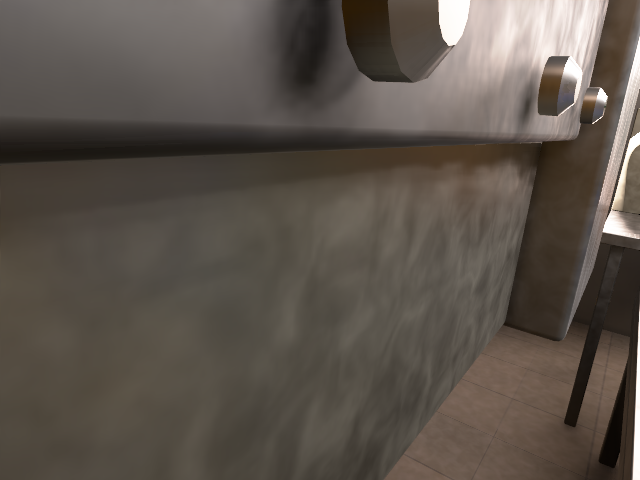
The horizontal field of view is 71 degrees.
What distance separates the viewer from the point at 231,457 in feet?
0.778

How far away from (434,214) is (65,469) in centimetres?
33.1

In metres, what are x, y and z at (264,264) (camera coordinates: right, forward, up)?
(-0.028, 0.224, -0.012)

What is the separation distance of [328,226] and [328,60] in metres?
0.127

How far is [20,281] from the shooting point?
0.133 meters

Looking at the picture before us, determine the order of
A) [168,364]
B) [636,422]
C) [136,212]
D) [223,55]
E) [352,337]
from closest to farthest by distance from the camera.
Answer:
[223,55], [136,212], [168,364], [352,337], [636,422]

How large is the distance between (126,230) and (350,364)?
218 millimetres

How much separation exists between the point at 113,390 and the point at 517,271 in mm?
779

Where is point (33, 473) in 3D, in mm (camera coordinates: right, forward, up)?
(-95, 149, -77)

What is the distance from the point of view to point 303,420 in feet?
0.959

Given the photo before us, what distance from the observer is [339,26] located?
0.149 m

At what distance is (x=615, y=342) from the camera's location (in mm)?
2977

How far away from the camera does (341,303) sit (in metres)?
0.299

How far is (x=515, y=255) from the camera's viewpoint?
2.566ft

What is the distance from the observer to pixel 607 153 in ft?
2.325

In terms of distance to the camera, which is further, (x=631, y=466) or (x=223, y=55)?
(x=631, y=466)

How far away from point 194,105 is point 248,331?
14.0 cm

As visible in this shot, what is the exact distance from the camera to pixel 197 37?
0.106 m

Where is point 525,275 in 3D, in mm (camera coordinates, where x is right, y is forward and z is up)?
(368, 808, -64)

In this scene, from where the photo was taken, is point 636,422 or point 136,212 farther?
point 636,422

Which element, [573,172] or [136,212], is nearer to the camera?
[136,212]

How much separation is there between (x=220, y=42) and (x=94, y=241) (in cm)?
7.9

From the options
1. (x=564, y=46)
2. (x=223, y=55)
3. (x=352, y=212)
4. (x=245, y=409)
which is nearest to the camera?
(x=223, y=55)
